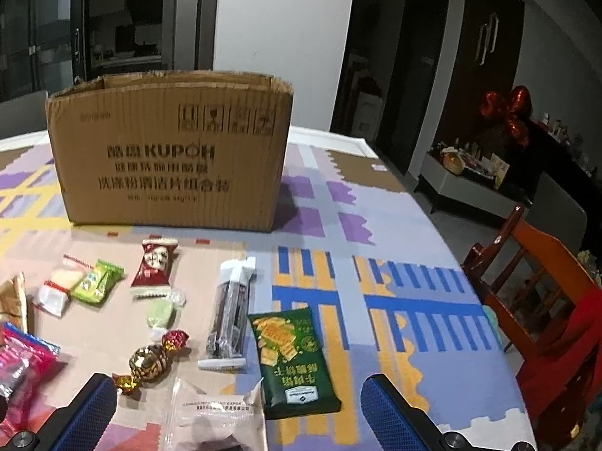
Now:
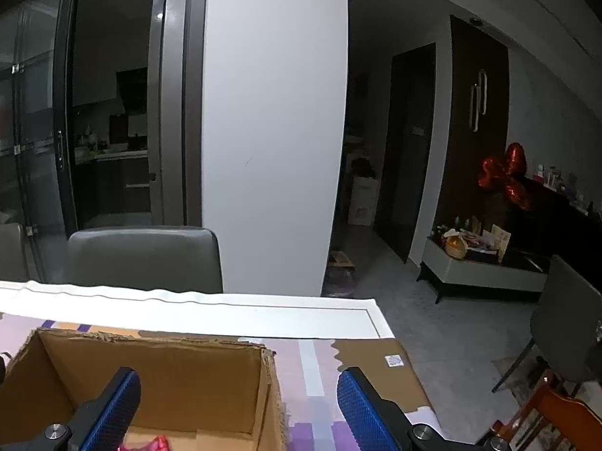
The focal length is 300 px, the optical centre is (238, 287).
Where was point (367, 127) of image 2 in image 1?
[376, 50]
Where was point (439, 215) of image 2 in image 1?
[439, 134]
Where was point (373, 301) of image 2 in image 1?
[362, 142]
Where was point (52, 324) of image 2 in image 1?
hidden
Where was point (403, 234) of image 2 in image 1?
[403, 151]
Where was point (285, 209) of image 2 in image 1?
hidden
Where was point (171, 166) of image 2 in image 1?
[183, 57]
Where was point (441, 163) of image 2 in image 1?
[445, 88]
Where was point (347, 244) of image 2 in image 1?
hidden
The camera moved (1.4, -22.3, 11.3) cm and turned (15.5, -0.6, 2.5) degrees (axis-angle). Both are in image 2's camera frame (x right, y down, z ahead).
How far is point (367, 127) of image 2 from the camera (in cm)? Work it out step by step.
Match in image 1: (376, 50)
Lens distortion: too large to triangulate
Estimated depth ≈ 305.8 cm
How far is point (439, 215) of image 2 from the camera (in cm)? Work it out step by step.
Match in image 1: (439, 134)
Lens distortion: too large to triangulate
Estimated depth ≈ 195.5 cm
